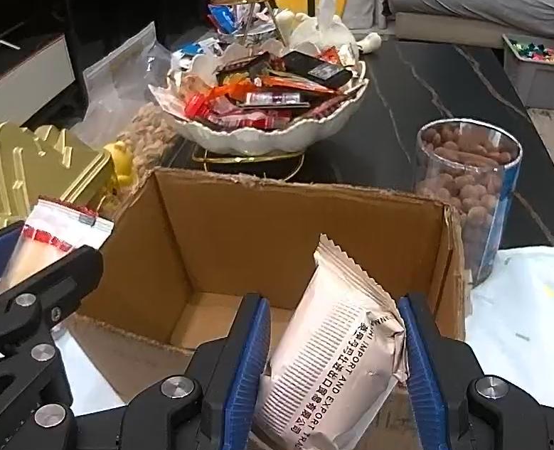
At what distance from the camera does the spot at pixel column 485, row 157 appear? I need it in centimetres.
about 37.9 centimetres
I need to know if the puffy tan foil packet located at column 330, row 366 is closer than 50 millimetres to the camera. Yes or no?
no
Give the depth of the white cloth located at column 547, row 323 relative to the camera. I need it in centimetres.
about 35.1 centimetres
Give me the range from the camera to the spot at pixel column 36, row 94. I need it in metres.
about 1.414 metres
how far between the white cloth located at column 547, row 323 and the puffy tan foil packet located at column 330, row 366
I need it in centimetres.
about 35.3 centimetres
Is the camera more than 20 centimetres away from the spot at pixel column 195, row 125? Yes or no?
yes
